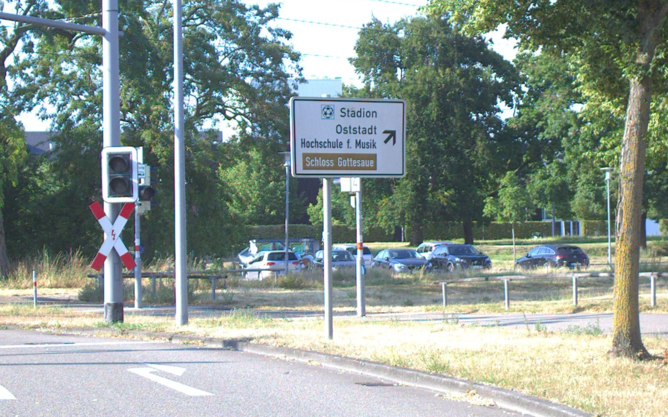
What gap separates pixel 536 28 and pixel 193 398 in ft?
23.9

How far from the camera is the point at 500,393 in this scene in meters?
15.4

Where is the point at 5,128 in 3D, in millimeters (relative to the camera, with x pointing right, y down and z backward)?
(-9438, -2280, -47987)

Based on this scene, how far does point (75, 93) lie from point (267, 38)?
24.2 ft

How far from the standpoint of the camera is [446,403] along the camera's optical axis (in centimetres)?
1568

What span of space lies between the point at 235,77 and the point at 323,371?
36357mm

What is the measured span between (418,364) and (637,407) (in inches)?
198

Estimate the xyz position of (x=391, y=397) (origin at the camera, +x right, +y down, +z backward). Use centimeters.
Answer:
(56, 184, -1640)

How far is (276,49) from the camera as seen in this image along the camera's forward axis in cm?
5758

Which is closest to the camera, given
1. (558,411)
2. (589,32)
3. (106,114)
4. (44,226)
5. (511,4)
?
(558,411)

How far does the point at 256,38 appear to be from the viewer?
190 ft

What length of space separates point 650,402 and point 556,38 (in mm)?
6643

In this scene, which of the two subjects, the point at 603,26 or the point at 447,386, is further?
the point at 603,26

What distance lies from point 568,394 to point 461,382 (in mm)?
1831

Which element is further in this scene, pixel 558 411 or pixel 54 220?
pixel 54 220

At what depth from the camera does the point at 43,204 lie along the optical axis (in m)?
59.3

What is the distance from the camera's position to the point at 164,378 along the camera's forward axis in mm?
18492

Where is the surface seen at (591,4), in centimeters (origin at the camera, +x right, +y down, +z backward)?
(302, -237, -1967)

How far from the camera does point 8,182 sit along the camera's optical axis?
51538mm

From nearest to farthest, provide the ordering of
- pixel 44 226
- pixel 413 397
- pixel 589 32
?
pixel 413 397
pixel 589 32
pixel 44 226

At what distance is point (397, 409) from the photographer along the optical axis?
14989 millimetres

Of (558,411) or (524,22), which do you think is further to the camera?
(524,22)

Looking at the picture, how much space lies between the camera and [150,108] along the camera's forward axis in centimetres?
5439
